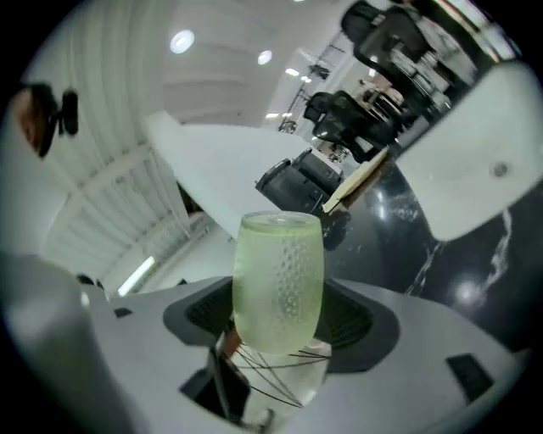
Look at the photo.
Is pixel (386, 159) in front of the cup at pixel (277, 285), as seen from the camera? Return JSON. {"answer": false}
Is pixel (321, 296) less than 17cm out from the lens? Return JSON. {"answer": true}
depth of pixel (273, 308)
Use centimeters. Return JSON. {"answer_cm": 6.9}
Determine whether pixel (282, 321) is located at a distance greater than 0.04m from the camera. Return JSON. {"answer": true}
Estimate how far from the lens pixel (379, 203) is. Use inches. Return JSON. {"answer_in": 7.7}
